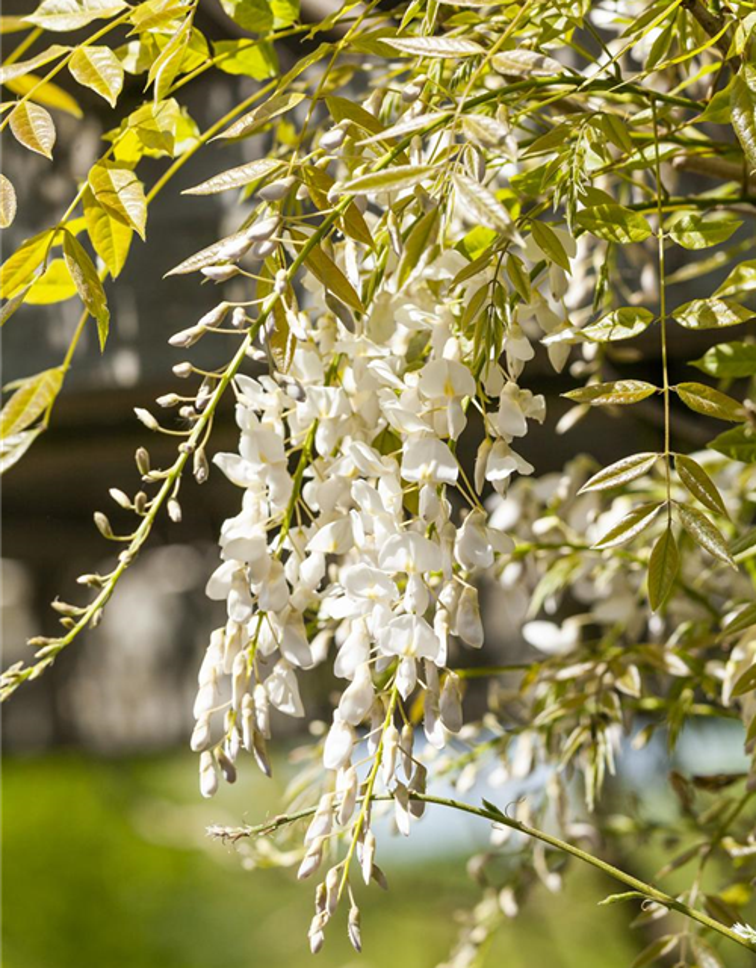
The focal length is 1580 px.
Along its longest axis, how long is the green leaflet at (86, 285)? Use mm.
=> 47 mm
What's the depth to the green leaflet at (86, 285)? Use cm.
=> 60.8 cm
